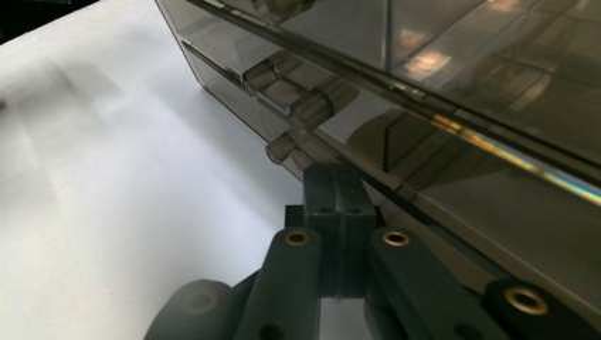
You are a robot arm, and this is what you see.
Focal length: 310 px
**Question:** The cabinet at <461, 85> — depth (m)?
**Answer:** 0.052 meters.

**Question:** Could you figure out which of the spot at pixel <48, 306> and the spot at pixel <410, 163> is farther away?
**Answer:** The spot at pixel <48, 306>.

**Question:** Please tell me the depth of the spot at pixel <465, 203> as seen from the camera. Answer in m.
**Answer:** 0.065 meters.

